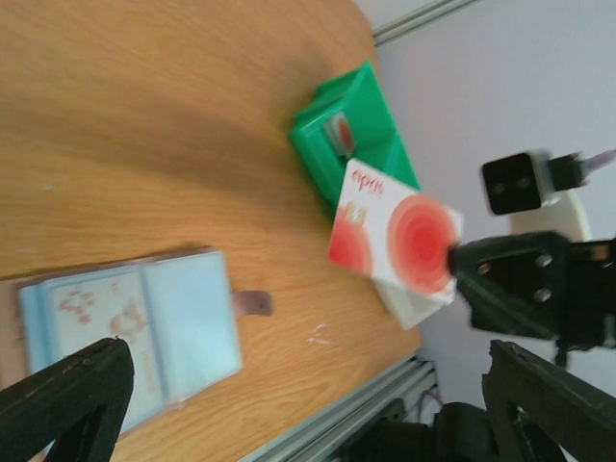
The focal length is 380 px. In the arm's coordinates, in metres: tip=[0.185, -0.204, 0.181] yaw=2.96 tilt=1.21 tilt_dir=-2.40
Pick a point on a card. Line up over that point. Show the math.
Card: pixel (395, 235)
Going straight down, the gripper lands at: (12, 367)
Offset right in the picture ≈ 0.092 m
Offset up in the picture ≈ 0.066 m
Picture right, in the arm's axes = (cos(yaw), sin(yaw)) = (cos(2.96), sin(2.96)) = (-0.984, 0.181)
Picture up, in the arm's axes = (-sin(yaw), cos(yaw)) = (-0.181, -0.984)
Move = offset right · picture right + offset up · picture up = 0.092 · (-0.984, 0.181) + 0.066 · (-0.181, -0.984) = (-0.102, -0.048) m
New position = tip + move = (0.185, -0.204) + (-0.102, -0.048) = (0.083, -0.252) m
Distance to move = √((-0.102)² + (-0.048)²) = 0.113 m
Lined up to begin with (within 0.02 m)? 0.113 ≥ 0.02, so no
